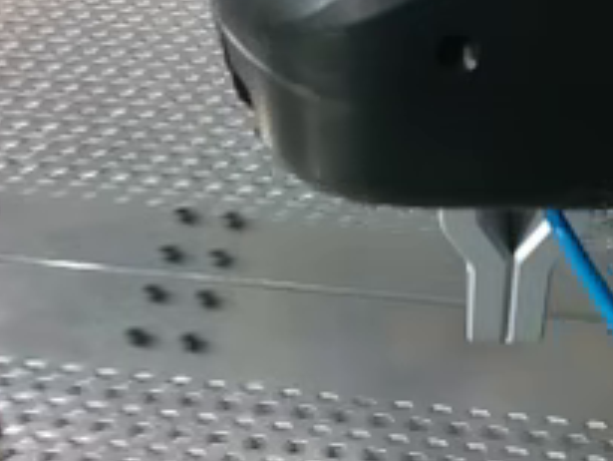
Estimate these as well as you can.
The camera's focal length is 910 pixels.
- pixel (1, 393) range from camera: 505 mm
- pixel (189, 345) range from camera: 507 mm
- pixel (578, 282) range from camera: 504 mm
